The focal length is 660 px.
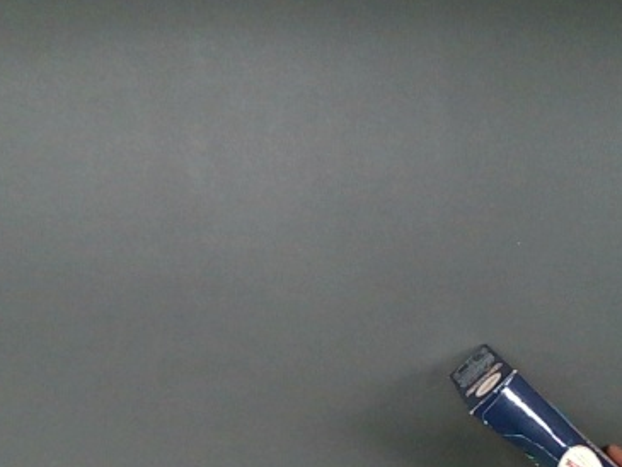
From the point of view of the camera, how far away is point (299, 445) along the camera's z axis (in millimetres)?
553

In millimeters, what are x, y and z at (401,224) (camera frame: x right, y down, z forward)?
(74, -6, 546)

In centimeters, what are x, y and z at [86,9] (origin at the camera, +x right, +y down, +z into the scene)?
(-18.0, -17.7, 55.0)

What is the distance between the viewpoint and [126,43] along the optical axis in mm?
549

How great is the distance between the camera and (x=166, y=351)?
0.548 metres

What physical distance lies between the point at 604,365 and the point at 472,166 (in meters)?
0.200

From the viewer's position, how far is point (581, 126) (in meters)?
0.540

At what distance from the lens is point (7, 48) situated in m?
0.549

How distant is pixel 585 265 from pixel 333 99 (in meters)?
0.245

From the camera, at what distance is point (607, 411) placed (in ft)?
1.780

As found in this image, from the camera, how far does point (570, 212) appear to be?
541mm

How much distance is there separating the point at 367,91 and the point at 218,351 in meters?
0.244

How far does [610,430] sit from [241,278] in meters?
0.337

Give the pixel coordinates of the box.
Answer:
(563,450)

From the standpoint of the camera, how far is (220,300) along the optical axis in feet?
1.795
